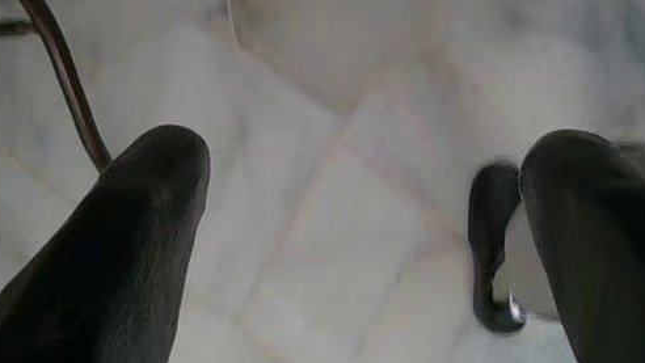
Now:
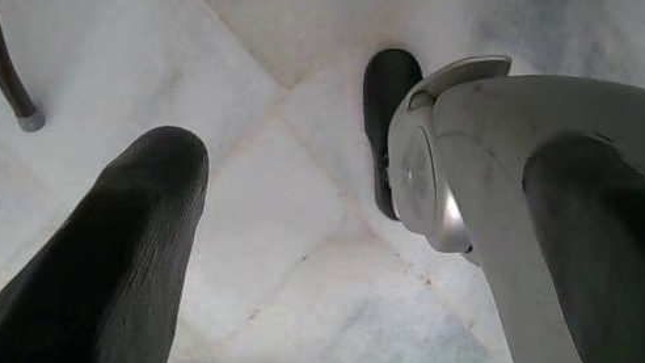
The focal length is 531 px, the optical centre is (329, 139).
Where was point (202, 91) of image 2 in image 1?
[269, 136]
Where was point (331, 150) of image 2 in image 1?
[399, 164]
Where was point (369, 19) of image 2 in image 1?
[405, 35]
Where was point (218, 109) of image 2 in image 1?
[286, 149]
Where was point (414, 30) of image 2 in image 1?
[450, 35]
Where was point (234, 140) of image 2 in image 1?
[306, 175]
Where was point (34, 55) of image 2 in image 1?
[120, 139]
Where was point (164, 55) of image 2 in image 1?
[230, 112]
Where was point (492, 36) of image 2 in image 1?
[525, 22]
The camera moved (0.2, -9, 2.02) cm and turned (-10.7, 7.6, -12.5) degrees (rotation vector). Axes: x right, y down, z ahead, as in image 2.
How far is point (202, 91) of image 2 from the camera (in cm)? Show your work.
In image 1: (269, 136)
Lens distortion: small
With the camera's turn undone = (269, 136) rotated by (10.7, -7.6, 12.5) degrees = (208, 13)
Disparity in y = 13 - 91 = -78 px
Pixels from centre = 13 - 139 = -126 px
Depth = (focal length * move down - pixels from centre * move ahead) / disparity = (531 * (-9) - (-126) * 2.02) / (-78) = (-4779 - (-254.52)) / (-78) = -4524.48 / (-78) = 58.0 cm
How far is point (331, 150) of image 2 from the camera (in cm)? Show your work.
In image 1: (399, 164)
Lens distortion: small
With the camera's turn undone = (399, 164) rotated by (10.7, -7.6, 12.5) degrees = (333, 72)
Disparity in y = 72 - 150 = -78 px
Pixels from centre = 72 - 139 = -67 px
Depth = (focal length * move down - pixels from centre * move ahead) / disparity = (531 * (-9) - (-67) * 2.02) / (-78) = (-4779 - (-135.34)) / (-78) = -4643.66 / (-78) = 59.5 cm
